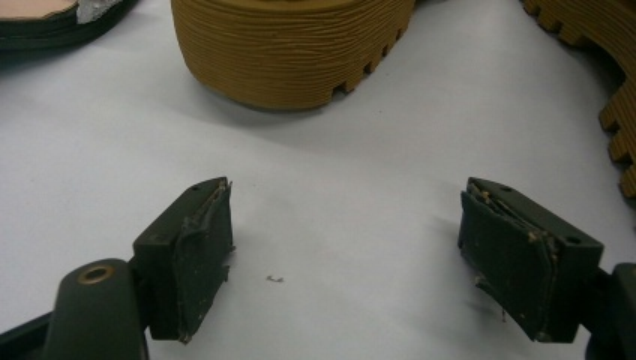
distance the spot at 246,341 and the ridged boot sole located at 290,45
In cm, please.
~9.5 cm
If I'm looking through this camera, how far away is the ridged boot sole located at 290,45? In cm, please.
~11.4 cm
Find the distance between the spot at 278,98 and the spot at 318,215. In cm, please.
~5.0 cm
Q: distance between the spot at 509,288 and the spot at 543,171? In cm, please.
~7.3 cm
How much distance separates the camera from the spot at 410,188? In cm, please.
~11.9 cm
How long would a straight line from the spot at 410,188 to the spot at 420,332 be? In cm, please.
~4.9 cm
